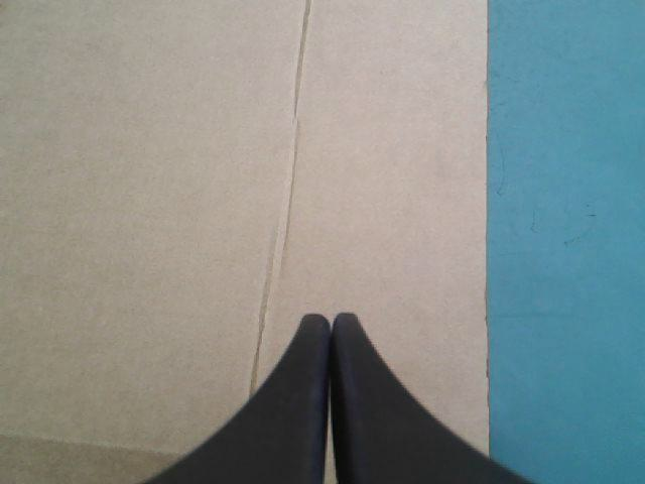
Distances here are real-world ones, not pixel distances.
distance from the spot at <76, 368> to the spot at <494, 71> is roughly 10.2 inches
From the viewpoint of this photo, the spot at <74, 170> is 10.6 inches away.
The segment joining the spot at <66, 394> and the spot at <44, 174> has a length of 4.6 inches.
